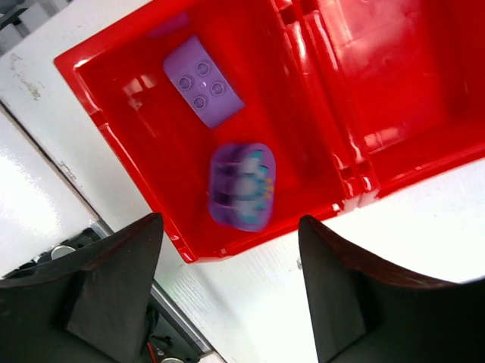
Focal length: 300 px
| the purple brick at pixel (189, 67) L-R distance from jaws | 2.9 centimetres to the left |
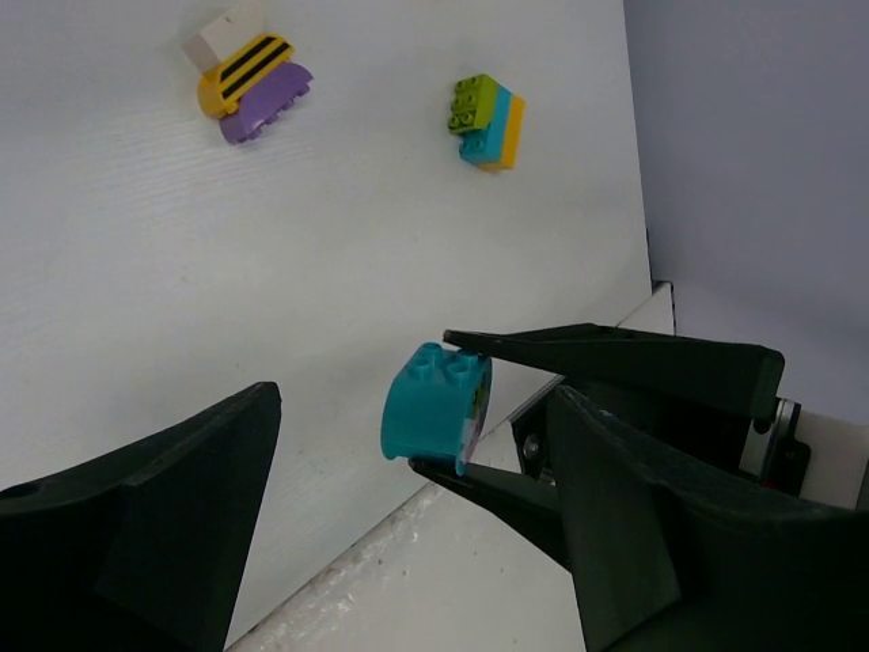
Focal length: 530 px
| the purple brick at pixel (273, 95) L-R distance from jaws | 9.2 centimetres to the left |
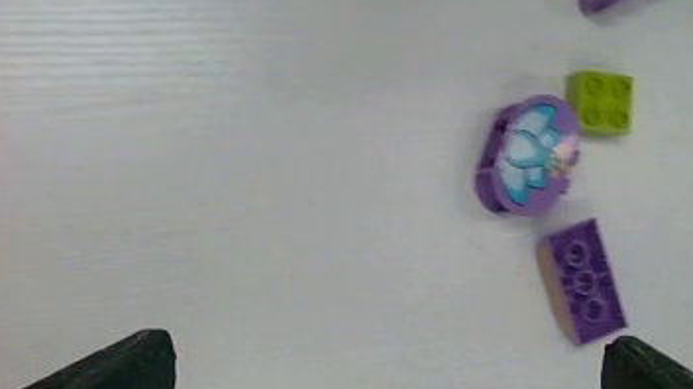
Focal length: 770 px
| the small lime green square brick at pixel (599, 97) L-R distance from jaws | 10.4 centimetres to the right |
